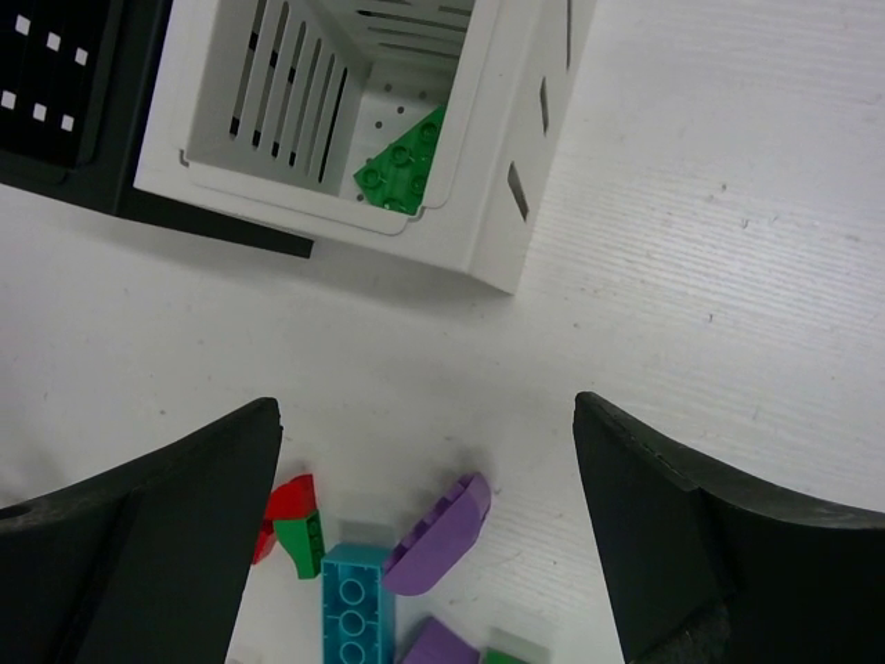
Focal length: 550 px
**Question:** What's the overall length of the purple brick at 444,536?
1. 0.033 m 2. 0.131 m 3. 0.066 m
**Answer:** 3

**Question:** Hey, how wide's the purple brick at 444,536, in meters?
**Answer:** 0.026 m.

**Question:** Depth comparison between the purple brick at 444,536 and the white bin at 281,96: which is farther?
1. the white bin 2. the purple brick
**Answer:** 2

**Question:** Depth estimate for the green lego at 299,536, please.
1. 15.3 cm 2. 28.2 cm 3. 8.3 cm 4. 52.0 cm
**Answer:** 2

